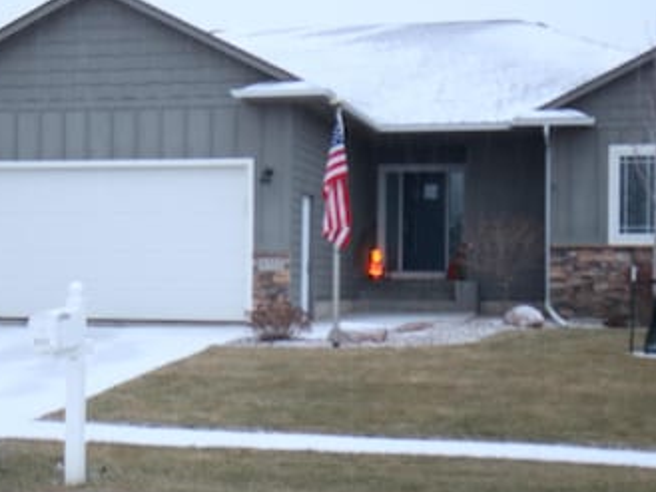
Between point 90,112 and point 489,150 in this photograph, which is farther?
point 489,150

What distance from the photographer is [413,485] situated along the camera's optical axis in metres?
8.01

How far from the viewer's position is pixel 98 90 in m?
18.2

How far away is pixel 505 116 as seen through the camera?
20.6 meters

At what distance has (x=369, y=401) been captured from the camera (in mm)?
11110

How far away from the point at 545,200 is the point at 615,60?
5.39m

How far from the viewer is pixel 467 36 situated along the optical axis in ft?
90.3

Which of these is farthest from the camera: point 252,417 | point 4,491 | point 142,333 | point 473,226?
point 473,226

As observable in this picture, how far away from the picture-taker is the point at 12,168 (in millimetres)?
18458

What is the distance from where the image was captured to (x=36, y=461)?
865 centimetres

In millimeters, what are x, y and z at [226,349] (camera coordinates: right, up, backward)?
(-1209, -1233, -14453)

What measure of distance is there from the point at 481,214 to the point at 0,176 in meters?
8.42

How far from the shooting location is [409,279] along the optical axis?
2224cm

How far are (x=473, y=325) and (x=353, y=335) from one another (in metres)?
3.58

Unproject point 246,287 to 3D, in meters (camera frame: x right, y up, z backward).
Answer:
(-1.19, -0.61, -17.69)

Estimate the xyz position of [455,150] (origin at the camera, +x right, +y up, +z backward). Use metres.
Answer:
(2.32, 1.74, -22.25)

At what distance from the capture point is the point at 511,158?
71.5ft

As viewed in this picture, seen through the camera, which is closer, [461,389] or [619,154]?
[461,389]

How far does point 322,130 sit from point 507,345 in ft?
19.1

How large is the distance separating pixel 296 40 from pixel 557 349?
15121 millimetres

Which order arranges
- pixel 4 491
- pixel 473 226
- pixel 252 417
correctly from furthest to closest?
pixel 473 226
pixel 252 417
pixel 4 491

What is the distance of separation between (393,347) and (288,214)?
350 cm

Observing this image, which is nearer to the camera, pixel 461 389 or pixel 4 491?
pixel 4 491
